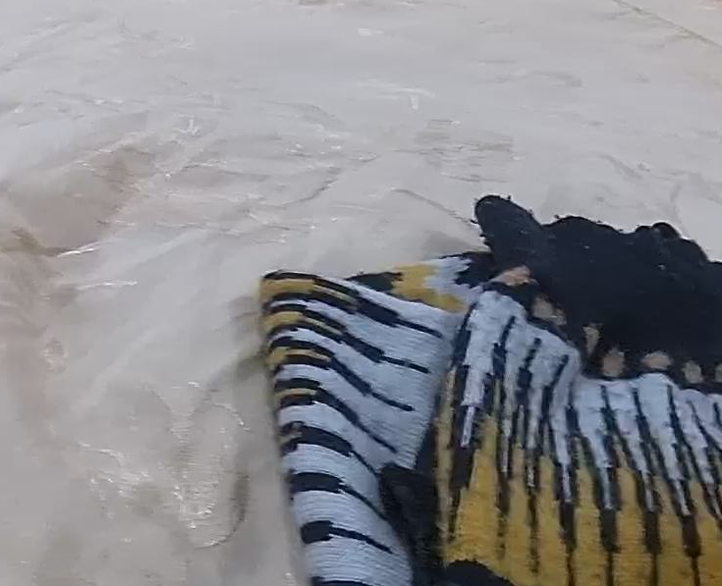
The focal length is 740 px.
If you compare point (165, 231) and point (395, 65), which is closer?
point (165, 231)

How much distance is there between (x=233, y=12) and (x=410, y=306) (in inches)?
12.12

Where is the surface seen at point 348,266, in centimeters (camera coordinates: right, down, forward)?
(-0.4, -0.9, 23.9)

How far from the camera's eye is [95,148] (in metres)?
0.266

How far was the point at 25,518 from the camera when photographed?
0.456ft

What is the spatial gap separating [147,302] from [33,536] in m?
0.086

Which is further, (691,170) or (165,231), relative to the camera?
(691,170)

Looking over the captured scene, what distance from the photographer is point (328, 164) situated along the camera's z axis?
294 millimetres

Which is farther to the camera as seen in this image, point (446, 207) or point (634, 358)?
point (446, 207)

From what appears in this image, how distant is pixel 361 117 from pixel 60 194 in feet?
0.493

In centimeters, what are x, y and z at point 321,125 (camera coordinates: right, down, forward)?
(-1.8, -7.6, 32.4)

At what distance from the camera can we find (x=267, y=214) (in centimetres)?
25.8

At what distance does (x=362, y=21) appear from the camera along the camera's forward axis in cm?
47.2

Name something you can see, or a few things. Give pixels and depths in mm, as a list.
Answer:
- patterned knit sweater (694, 498): 166 mm
- cream bedspread (55, 233): 222 mm

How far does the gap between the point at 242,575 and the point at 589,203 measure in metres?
0.237

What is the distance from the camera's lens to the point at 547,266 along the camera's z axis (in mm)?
226

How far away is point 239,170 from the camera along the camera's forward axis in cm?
27.8

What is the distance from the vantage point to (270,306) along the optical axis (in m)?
0.204
